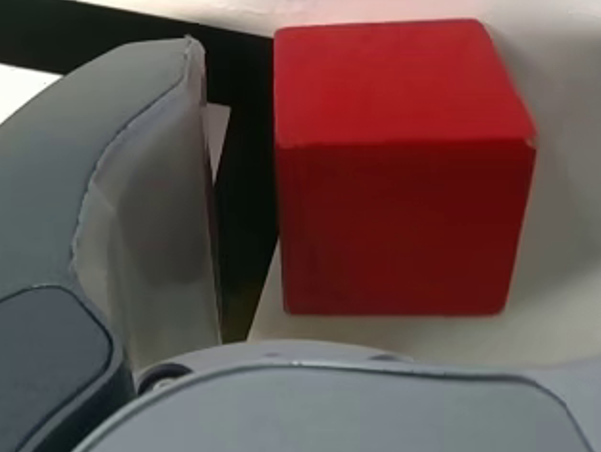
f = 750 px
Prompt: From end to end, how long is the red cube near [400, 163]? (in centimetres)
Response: 5 cm

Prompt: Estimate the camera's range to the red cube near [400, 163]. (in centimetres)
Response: 11 cm

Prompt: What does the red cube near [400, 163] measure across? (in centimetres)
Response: 4 cm

